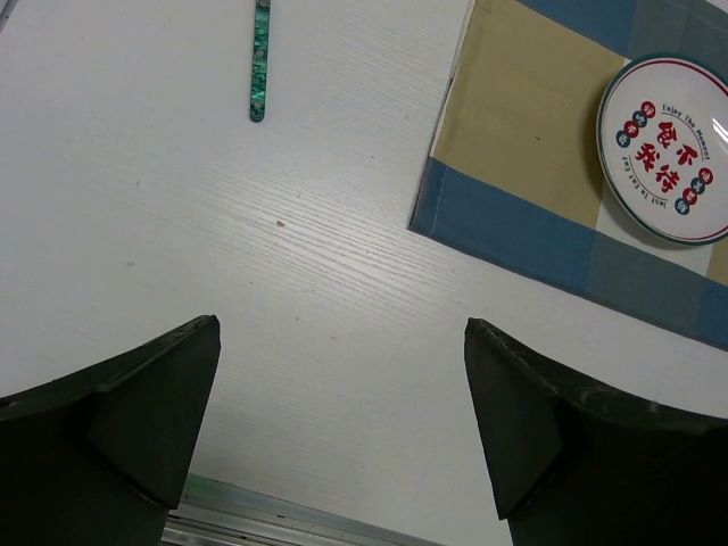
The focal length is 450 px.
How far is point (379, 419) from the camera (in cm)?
37.3
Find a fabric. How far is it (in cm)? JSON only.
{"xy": [514, 193], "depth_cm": 41.7}
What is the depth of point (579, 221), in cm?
42.9
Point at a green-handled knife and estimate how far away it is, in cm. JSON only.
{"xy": [258, 80], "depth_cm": 37.1}
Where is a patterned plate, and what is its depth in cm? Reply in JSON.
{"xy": [663, 108], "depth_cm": 46.4}
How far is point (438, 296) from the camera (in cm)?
39.4
